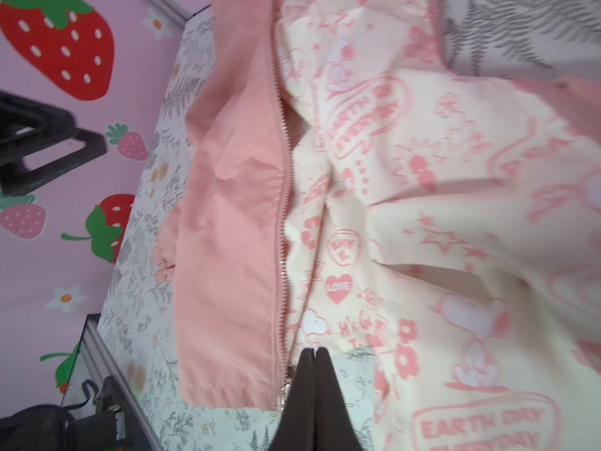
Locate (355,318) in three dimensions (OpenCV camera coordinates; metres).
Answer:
(0.050, 0.077, 0.223)

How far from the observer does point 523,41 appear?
17.8 cm

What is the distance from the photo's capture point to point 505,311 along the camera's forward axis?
125mm

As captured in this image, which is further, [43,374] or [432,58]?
[43,374]

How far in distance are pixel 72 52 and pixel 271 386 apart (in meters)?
0.716

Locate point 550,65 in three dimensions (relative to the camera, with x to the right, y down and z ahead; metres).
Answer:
(0.177, -0.106, 0.166)

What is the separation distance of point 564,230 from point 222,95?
371 millimetres

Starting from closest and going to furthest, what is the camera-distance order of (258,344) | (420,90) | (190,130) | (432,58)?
(420,90)
(432,58)
(258,344)
(190,130)

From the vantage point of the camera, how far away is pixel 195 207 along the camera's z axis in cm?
30.1

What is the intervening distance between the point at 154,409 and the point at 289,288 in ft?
1.074

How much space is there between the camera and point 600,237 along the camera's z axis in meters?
0.097

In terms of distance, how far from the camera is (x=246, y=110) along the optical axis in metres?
0.290

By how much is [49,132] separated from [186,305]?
6.91 inches

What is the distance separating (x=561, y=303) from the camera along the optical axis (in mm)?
105

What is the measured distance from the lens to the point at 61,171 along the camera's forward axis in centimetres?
19.0

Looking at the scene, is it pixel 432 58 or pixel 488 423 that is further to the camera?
pixel 432 58

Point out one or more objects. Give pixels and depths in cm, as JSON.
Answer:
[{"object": "zipper", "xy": [282, 234], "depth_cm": 24.5}]

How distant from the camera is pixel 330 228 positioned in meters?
0.256
